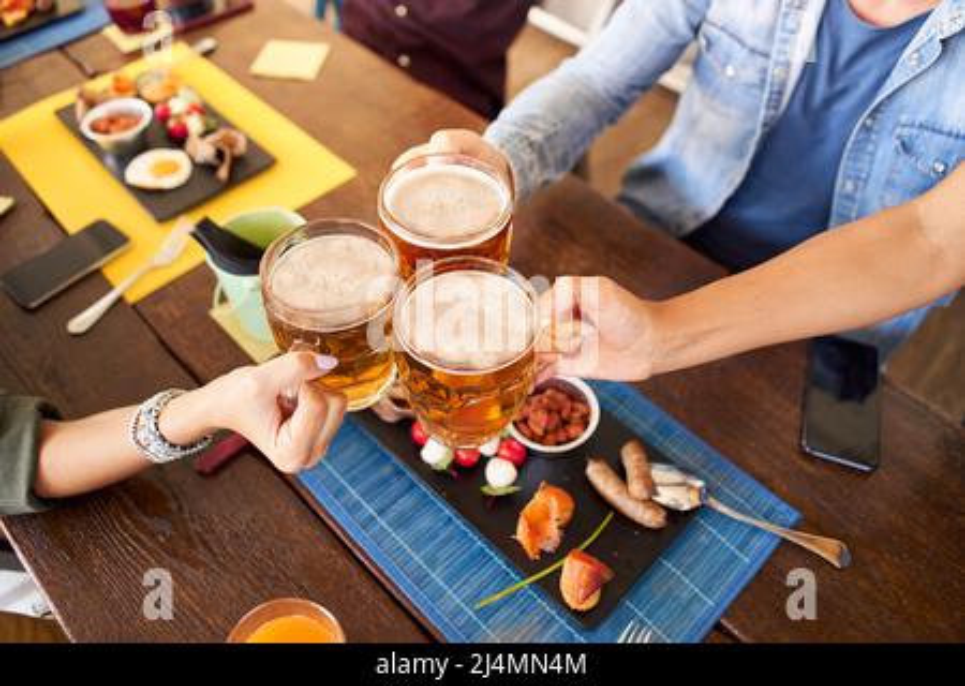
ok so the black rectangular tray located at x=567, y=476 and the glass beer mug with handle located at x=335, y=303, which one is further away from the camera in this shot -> black rectangular tray
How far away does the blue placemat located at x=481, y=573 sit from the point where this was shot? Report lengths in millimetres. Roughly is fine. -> 720
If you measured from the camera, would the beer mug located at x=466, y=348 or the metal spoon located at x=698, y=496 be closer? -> beer mug
